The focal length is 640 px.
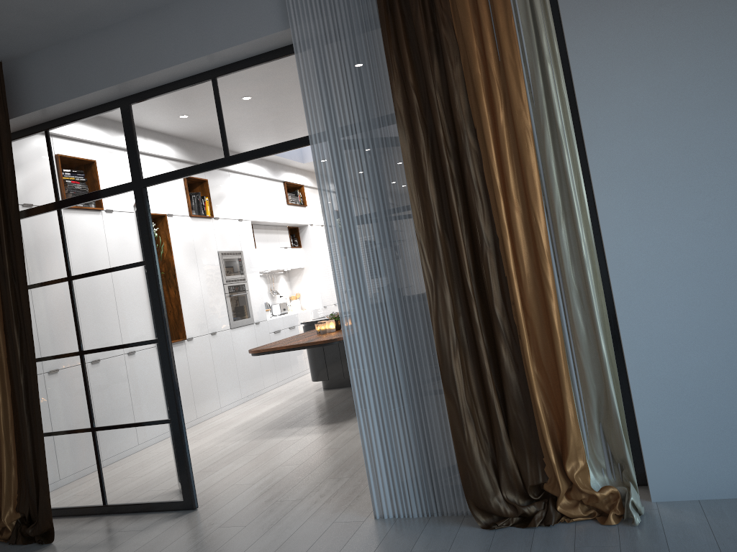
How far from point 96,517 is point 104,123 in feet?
8.63

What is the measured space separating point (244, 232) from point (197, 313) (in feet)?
5.64

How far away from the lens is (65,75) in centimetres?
405

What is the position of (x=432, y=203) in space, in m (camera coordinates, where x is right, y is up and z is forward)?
(0.32, 0.28, 3.13)

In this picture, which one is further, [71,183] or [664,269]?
[71,183]

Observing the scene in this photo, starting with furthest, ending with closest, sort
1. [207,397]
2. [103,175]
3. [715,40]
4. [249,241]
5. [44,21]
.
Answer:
[249,241]
[207,397]
[103,175]
[44,21]
[715,40]

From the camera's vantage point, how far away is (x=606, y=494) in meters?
2.86

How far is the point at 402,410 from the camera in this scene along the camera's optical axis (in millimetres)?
3313

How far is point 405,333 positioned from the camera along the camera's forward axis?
332cm

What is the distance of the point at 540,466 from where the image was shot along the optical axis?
2999mm

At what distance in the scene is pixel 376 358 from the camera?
338cm

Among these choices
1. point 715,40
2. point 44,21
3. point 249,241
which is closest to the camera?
point 715,40

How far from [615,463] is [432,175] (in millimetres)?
1616

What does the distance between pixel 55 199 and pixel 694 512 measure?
13.8ft

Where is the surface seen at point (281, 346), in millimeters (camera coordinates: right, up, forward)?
(-816, -810, 5952)

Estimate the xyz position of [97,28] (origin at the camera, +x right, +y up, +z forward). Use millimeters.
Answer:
(-1676, 1430, 3947)

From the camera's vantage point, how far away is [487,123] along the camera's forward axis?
10.1 feet

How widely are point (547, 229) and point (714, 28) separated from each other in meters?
1.15

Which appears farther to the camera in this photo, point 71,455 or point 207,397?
point 207,397

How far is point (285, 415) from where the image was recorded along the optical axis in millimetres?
6772

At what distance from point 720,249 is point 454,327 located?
4.09ft

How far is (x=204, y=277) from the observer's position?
25.4ft

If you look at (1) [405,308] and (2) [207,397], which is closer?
(1) [405,308]
